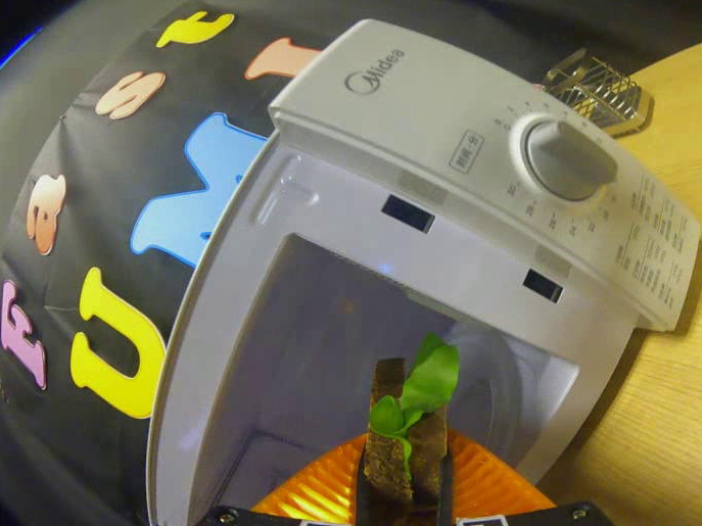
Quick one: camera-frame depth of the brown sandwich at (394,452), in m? around 0.098 metres
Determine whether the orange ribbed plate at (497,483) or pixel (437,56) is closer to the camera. the orange ribbed plate at (497,483)
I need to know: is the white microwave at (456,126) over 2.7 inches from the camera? yes
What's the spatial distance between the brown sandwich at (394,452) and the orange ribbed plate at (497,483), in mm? around 38 millimetres
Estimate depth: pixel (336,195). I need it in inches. around 5.7 inches
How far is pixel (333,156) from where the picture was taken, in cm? around 13.5 centimetres
